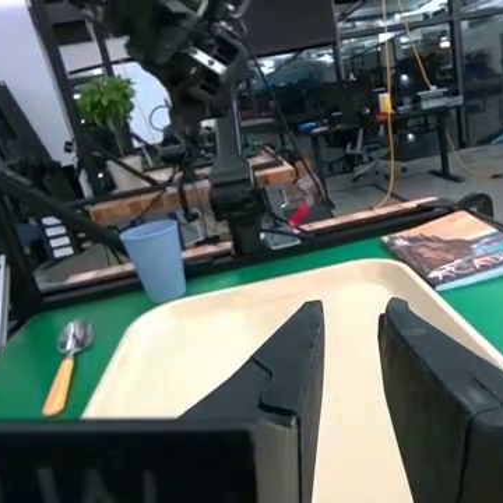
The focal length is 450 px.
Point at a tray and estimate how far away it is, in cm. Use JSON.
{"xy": [190, 341], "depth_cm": 52.7}
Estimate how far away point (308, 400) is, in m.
0.07
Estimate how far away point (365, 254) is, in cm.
70.9
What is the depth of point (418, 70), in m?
4.89
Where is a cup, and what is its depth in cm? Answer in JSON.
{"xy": [150, 239], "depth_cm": 63.5}
